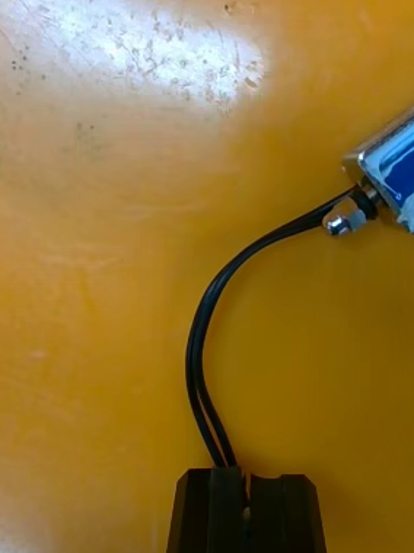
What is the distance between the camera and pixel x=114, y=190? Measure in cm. 10.6 centimeters or so.
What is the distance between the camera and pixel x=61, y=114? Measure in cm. 10.5 centimeters or so.
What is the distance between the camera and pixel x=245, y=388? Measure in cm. 11.0 centimeters or so.
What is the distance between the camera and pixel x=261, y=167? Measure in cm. 10.3 centimeters or so.
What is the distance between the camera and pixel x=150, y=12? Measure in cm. 10.1 centimeters or so.
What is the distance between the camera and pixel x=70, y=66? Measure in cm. 10.4 centimeters or so.
